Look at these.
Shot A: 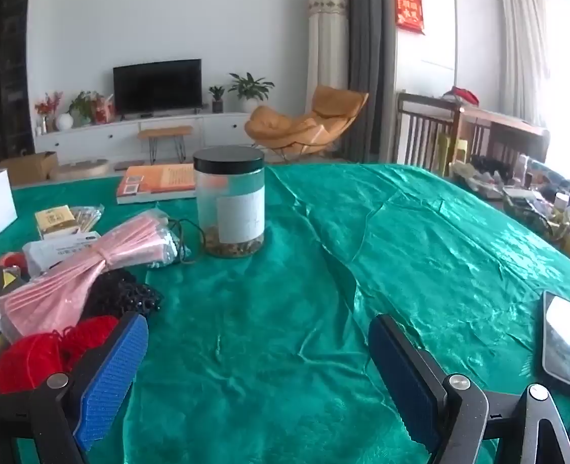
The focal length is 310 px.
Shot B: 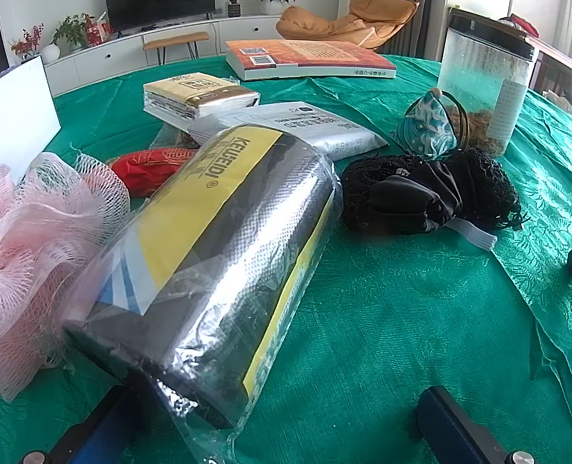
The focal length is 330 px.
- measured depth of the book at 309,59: 370 mm
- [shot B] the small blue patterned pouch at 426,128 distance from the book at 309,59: 221 mm
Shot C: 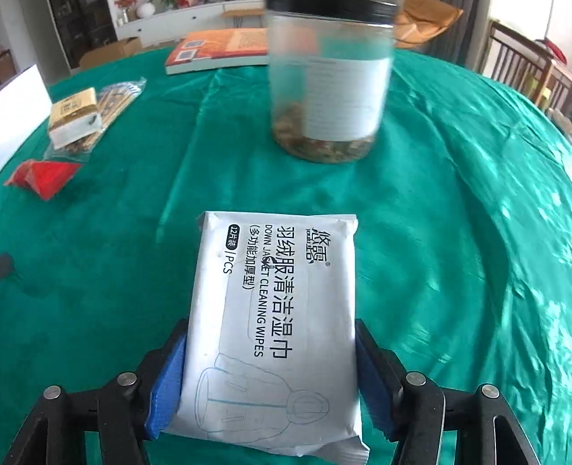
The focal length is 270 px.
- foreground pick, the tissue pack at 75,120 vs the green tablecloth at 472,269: The green tablecloth
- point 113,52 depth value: 1831 mm
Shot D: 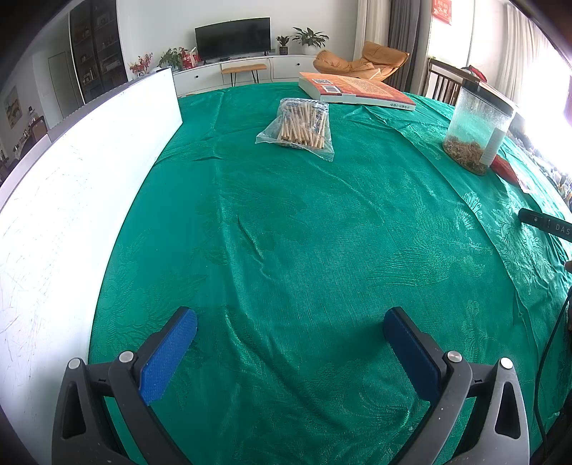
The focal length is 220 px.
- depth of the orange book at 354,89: 305 mm
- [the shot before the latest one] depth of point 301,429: 79 mm
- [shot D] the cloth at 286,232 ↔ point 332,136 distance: 154 mm
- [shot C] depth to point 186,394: 81 mm
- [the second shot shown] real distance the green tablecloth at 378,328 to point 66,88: 3002 mm
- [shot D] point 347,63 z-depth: 1474 mm
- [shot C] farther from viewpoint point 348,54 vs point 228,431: Point 348,54
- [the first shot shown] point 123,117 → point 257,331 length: 2987 mm
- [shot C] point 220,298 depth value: 102 mm
